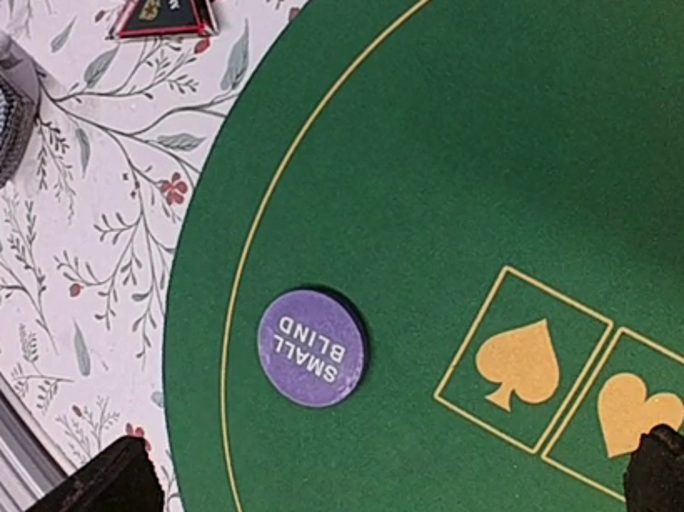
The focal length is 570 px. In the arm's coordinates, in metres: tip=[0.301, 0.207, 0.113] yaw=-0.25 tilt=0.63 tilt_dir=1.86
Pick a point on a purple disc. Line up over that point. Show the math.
Purple disc: at (311, 342)
Going straight down, the gripper lands at: (497, 353)
Offset right in the image ≈ -0.071 m
Offset up in the image ≈ 0.003 m
Image right, in the arm's axes = (cos(yaw), sin(yaw)) = (cos(-0.25), sin(-0.25)) = (0.969, -0.247)
Image up, in the arm's axes = (-sin(yaw), cos(yaw)) = (0.247, 0.969)
Move = offset right × image right + offset up × image up = -0.071 × (0.969, -0.247) + 0.003 × (0.247, 0.969) = (-0.068, 0.020) m
Target = tip + move = (0.301, 0.207) + (-0.068, 0.020) = (0.233, 0.227) m
Distance to move = √((-0.068)² + 0.020²) = 0.071 m
Lined up before moving (within 0.02 m)? 0.071 ≥ 0.02, so no
